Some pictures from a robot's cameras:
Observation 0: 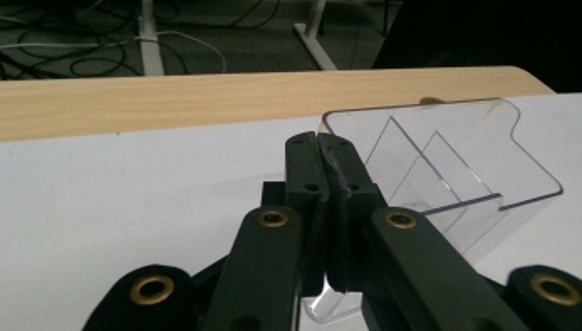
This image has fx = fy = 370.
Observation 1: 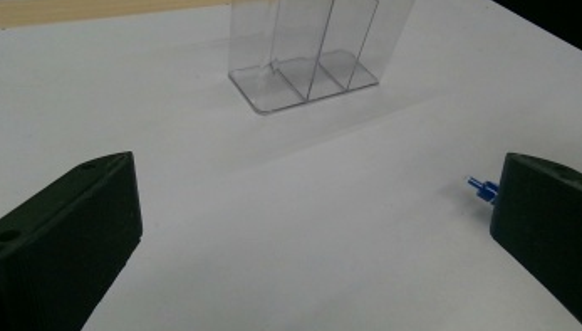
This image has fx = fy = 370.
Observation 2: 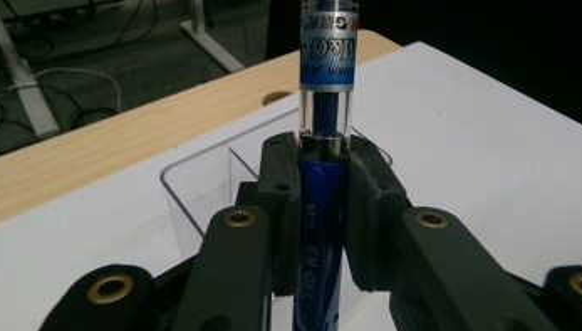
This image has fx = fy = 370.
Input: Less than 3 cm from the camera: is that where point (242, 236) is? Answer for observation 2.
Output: No.
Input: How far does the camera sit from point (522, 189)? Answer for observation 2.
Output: 34 cm.
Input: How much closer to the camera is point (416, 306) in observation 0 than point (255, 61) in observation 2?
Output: 157 cm.
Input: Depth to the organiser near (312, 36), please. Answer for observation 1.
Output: 24 cm.
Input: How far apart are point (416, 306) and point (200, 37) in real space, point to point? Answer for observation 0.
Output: 172 cm.
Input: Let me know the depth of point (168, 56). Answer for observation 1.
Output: 31 cm.
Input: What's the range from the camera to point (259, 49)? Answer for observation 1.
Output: 24 cm.
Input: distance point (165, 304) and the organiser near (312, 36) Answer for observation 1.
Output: 18 cm.
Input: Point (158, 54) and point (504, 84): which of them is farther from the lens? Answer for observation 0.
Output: Point (158, 54).
